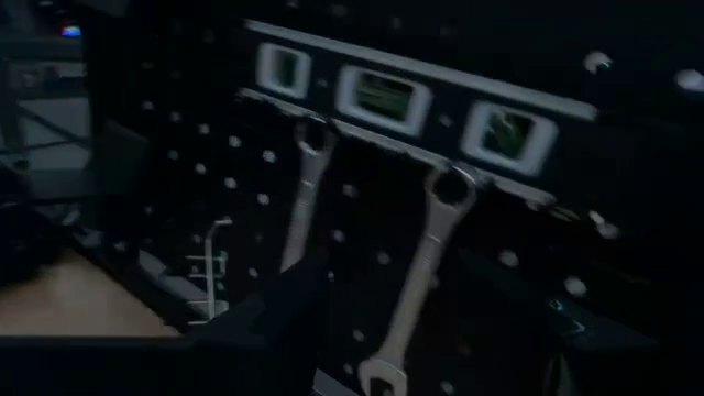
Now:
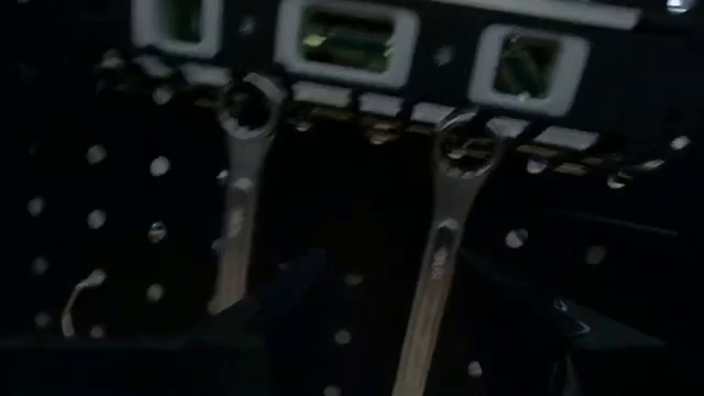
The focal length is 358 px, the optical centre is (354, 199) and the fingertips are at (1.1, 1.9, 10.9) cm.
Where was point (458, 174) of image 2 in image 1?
[443, 204]
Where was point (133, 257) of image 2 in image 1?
[249, 212]
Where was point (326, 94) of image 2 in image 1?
[367, 134]
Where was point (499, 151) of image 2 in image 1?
[474, 194]
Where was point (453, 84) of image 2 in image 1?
[451, 141]
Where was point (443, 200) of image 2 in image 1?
[433, 220]
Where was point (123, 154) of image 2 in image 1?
[249, 144]
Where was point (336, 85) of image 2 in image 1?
[373, 130]
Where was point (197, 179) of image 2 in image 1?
[290, 169]
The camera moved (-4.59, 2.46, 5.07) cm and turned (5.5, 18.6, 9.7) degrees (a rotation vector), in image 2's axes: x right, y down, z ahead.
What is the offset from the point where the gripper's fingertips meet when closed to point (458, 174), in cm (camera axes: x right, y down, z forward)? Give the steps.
Match in image 1: (443, 204)
Lens distortion: small
Corrected for the turn = (443, 204) rotated by (-5.5, -18.6, -9.7) degrees = (328, 233)
Parallax in x = 328 - 458 = -130 px
Pixels from centre = 328 - 354 = -26 px
Depth = (focal length * move right - pixels from centre * move ahead) / parallax = (358 * (-4.59) - (-26) * 5.07) / (-130) = (-1643.22 - (-131.82)) / (-130) = -1511.4 / (-130) = 11.6 cm
Right of the camera = (x - centre x) * depth / focal length = (458 - 354) * 11.6 / 358 = 3.4 cm
Down from the camera = (y - centre y) * depth / focal length = (174 - 199) * 11.6 / 358 = -0.8 cm
Offset = (right, down, depth) - fingertips = (3.4, -0.8, 11.6) - (1.1, 1.9, 10.9) = (2.3, -2.7, 0.7) cm
If I closed now, would that point be between the fingertips? no
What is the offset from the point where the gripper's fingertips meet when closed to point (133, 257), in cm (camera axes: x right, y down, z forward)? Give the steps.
Match in image 1: (249, 212)
Lens distortion: small
Corrected for the turn = (249, 212) rotated by (-5.5, -18.6, -9.7) degrees = (110, 284)
Parallax in y = 284 - 257 = 27 px
Pixels from centre = 284 - 199 = 85 px
Depth = (focal length * move down - pixels from centre * move ahead) / parallax = (358 * 2.46 - 85 * 5.07) / 27 = (880.68 - 430.95) / 27 = 449.73 / 27 = 16.7 cm
Right of the camera = (x - centre x) * depth / focal length = (133 - 354) * 16.7 / 358 = -10.3 cm
Down from the camera = (y - centre y) * depth / focal length = (257 - 199) * 16.7 / 358 = 2.7 cm
Offset = (right, down, depth) - fingertips = (-10.3, 2.7, 16.7) - (1.1, 1.9, 10.9) = (-11.4, 0.8, 5.8) cm
If I closed now, would that point be between the fingertips? no
